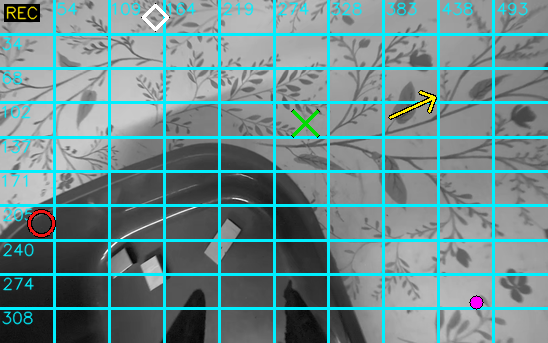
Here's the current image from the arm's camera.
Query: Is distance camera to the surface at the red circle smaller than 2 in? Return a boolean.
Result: False
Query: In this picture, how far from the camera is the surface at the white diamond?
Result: Roughly 7.4 in from the viewpoint.
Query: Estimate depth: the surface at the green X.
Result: That's 6.8 in.
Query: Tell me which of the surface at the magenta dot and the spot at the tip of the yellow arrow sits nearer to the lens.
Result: The surface at the magenta dot, I think.
